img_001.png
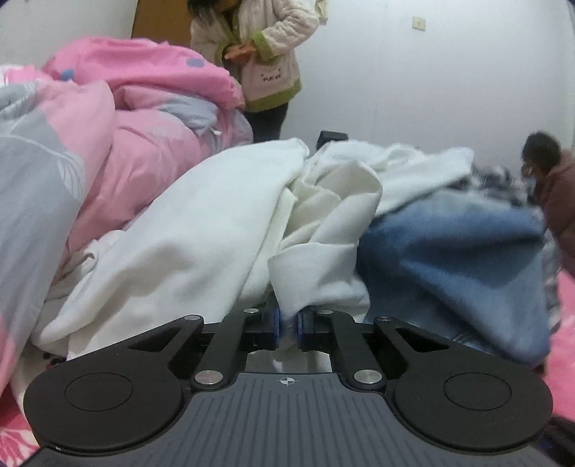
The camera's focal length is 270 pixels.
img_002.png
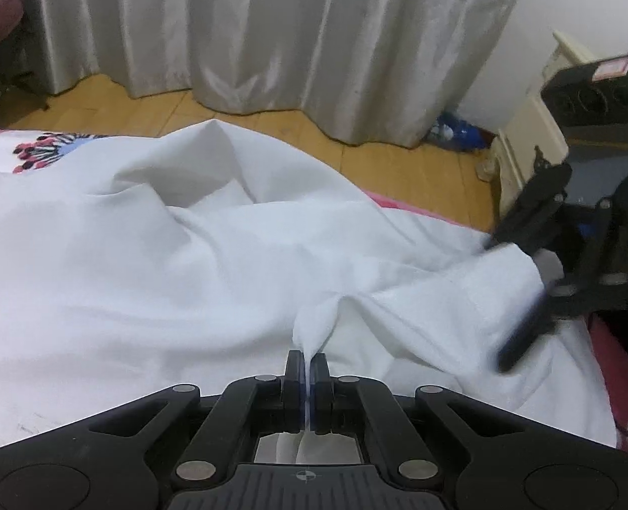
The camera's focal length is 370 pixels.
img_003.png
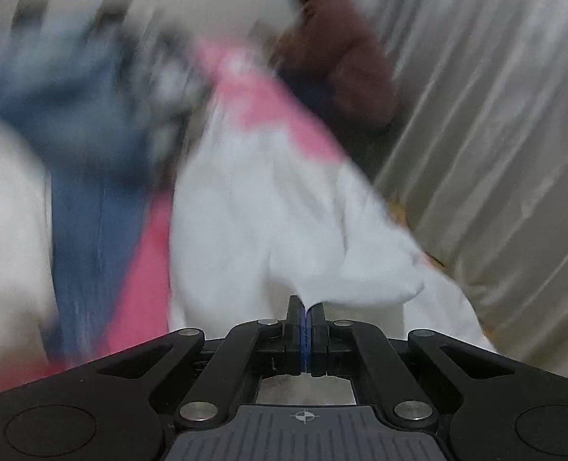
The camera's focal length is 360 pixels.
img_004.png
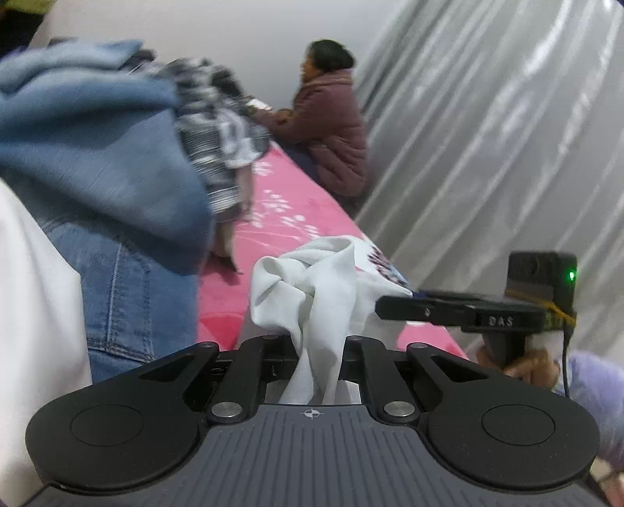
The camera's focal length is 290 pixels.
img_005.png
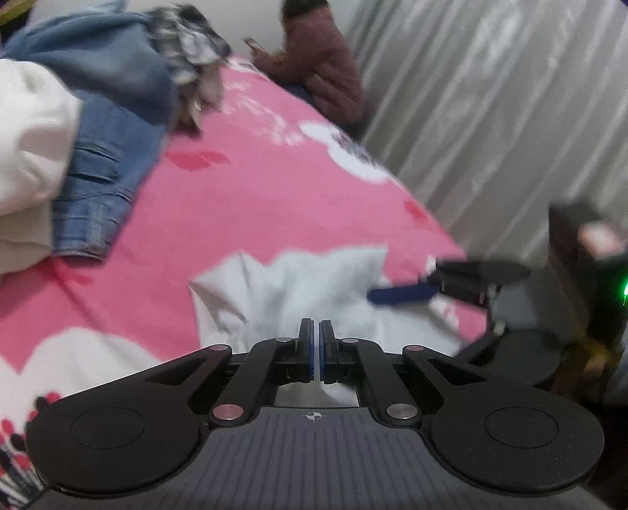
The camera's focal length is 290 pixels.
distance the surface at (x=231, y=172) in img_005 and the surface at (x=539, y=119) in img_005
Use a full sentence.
The surface at (x=231, y=172) in img_005 and the surface at (x=539, y=119) in img_005 are 103.6 cm apart.
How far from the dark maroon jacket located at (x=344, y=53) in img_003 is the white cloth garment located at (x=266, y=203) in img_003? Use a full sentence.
A straight line from the white cloth garment located at (x=266, y=203) in img_003 to the dark maroon jacket located at (x=344, y=53) in img_003 would be 98.4 cm long.
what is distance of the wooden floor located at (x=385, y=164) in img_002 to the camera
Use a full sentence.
Relative to the camera, the wooden floor located at (x=385, y=164) in img_002 sits at a depth of 107.6 cm.
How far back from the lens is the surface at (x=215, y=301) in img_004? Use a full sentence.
The range from the camera to the surface at (x=215, y=301) in img_004 is 27.7 cm.
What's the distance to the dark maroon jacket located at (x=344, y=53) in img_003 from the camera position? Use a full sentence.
The range from the camera to the dark maroon jacket located at (x=344, y=53) in img_003 is 119.3 cm.
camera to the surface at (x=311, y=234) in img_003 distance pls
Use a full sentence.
Looking through the camera, the surface at (x=311, y=234) in img_003 is about 43.0 cm away.
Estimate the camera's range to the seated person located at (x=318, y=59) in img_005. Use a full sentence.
Relative to the camera, the seated person located at (x=318, y=59) in img_005 sits at a depth of 106.6 cm.
